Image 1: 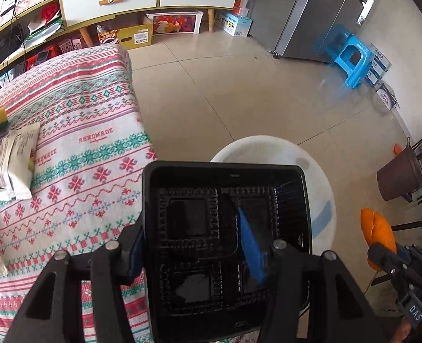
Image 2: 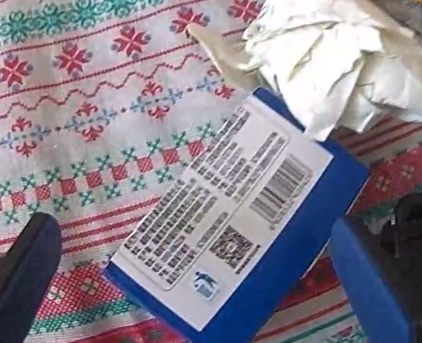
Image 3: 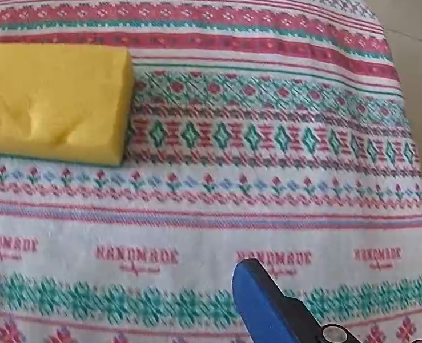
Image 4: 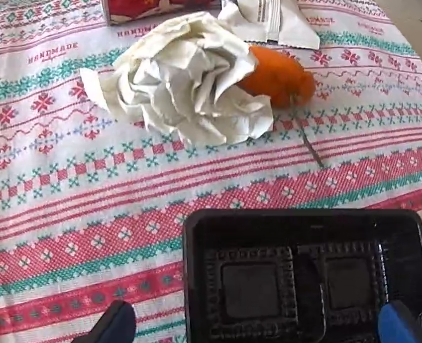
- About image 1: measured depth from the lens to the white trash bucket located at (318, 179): 21.8 centimeters
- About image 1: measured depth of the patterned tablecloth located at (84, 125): 16.5 centimeters
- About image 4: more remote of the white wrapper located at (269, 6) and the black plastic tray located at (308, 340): the white wrapper
